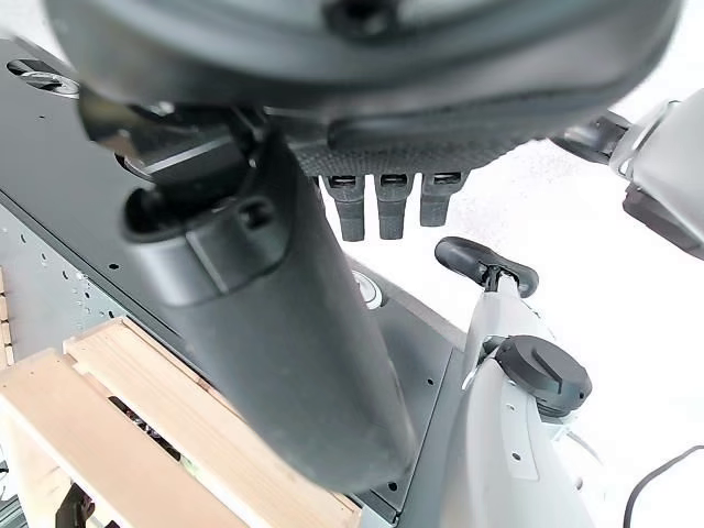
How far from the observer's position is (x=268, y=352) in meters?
0.067

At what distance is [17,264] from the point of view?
21.01 inches

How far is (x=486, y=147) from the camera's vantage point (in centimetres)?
7.6

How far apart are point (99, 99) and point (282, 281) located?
0.042m

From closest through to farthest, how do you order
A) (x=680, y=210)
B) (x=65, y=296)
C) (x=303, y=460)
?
(x=303, y=460)
(x=680, y=210)
(x=65, y=296)

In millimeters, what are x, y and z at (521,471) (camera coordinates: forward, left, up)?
(218, -114, -131)

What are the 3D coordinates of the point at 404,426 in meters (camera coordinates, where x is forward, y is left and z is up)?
(0.093, -0.015, -0.043)

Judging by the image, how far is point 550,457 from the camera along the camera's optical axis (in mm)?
233

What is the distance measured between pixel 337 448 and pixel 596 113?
0.290ft

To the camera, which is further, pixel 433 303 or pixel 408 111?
pixel 433 303

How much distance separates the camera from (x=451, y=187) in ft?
0.467

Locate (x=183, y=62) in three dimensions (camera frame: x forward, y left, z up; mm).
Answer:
(47, 23, 29)

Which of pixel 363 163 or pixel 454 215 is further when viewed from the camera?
pixel 454 215

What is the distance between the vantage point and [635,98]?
18.26 inches

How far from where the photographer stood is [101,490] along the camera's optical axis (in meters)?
0.304

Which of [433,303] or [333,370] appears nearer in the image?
[333,370]

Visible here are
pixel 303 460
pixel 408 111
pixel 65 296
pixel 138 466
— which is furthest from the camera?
pixel 65 296

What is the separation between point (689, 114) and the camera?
0.627 feet

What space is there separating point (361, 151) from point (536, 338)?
0.331 metres

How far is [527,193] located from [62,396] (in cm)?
70.6

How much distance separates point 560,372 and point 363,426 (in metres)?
0.292

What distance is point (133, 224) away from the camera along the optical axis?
0.061 meters

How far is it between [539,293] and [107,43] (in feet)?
2.288
